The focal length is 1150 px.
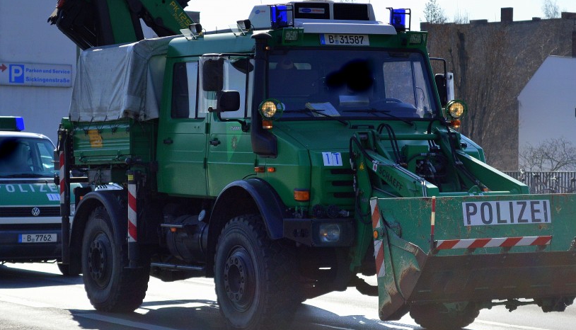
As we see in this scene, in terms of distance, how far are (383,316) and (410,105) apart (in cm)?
274

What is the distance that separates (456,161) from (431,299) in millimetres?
1940

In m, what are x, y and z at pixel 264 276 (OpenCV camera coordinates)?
(-0.20, 0.95, 9.90)

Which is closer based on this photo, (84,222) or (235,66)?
(235,66)

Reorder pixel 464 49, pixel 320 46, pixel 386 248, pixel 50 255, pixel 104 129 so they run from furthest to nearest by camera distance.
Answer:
pixel 464 49
pixel 50 255
pixel 104 129
pixel 320 46
pixel 386 248

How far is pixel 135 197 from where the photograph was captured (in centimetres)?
1207

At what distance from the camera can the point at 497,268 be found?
29.1 ft

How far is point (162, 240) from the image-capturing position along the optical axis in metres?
12.0

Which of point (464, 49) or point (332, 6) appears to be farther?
point (464, 49)

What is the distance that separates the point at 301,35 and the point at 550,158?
50.1 m

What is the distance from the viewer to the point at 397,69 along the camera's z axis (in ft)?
36.3

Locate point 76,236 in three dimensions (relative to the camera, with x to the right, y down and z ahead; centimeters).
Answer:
(-243, 82, 1330)

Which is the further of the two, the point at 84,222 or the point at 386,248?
the point at 84,222

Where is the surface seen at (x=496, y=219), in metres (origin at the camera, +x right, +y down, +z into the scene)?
(1.60, 0.42, 8.91)

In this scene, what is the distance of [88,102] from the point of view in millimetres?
13121

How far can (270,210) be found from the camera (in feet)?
32.5

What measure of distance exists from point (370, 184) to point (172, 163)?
287 cm

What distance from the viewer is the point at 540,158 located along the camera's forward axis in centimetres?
6559

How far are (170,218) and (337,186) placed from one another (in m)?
2.74

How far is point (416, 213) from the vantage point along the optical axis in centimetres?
870

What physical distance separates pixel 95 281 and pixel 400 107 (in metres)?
4.20

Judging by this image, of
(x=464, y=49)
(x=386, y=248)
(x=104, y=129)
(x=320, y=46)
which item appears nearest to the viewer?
(x=386, y=248)

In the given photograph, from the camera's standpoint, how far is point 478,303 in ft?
30.7
